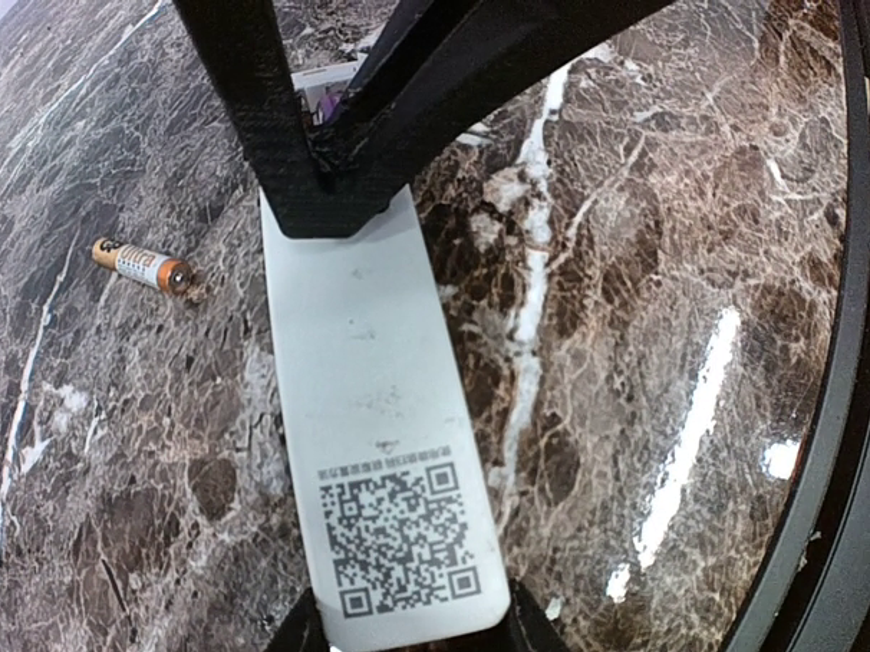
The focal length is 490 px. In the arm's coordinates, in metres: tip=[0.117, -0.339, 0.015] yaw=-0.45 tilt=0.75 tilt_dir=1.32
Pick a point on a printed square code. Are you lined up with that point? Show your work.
Printed square code: pixel (395, 524)
Spot straight below the gripper: (415, 607)
Offset right in the image ≈ -0.001 m
Offset up in the image ≈ 0.018 m
Image right, in the arm's axes = (cos(yaw), sin(yaw)) = (cos(-0.45), sin(-0.45)) = (0.900, -0.435)
Image up, in the arm's axes = (-sin(yaw), cos(yaw)) = (0.435, 0.900)
Move = offset right × image right + offset up × image up = -0.001 × (0.900, -0.435) + 0.018 × (0.435, 0.900) = (0.007, 0.017) m
Target = tip + move = (0.117, -0.339) + (0.007, 0.017) = (0.124, -0.322) m
Length of the move = √(0.007² + 0.017²) = 0.018 m
Lined up (within 0.02 m)? 0.018 < 0.02, so yes
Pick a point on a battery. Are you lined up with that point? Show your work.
Battery: pixel (147, 266)
Spot straight below the gripper: (415, 607)
Offset right in the image ≈ -0.080 m
Offset up in the image ≈ 0.087 m
Image right, in the arm's axes = (cos(yaw), sin(yaw)) = (cos(-0.45), sin(-0.45)) = (0.900, -0.435)
Image up, in the arm's axes = (-sin(yaw), cos(yaw)) = (0.435, 0.900)
Move = offset right × image right + offset up × image up = -0.080 × (0.900, -0.435) + 0.087 × (0.435, 0.900) = (-0.034, 0.113) m
Target = tip + move = (0.117, -0.339) + (-0.034, 0.113) = (0.083, -0.226) m
Length of the move = √((-0.034)² + 0.113²) = 0.118 m
Lined up (within 0.02 m)? 0.118 ≥ 0.02, so no
